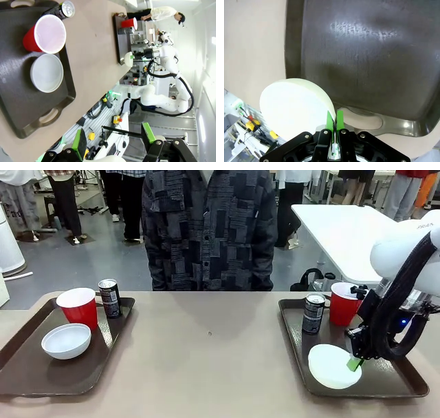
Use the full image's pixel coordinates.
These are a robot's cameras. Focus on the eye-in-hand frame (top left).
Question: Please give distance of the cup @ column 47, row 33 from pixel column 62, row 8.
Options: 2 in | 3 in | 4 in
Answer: 4 in

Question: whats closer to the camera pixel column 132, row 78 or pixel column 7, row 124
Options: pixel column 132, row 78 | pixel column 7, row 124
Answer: pixel column 7, row 124

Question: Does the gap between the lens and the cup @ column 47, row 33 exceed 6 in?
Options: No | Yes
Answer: Yes

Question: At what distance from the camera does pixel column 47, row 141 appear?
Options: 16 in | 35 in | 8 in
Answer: 16 in

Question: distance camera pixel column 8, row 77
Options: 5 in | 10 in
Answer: 10 in

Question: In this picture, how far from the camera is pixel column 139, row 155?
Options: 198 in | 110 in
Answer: 110 in

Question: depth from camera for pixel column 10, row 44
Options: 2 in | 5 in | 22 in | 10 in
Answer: 10 in

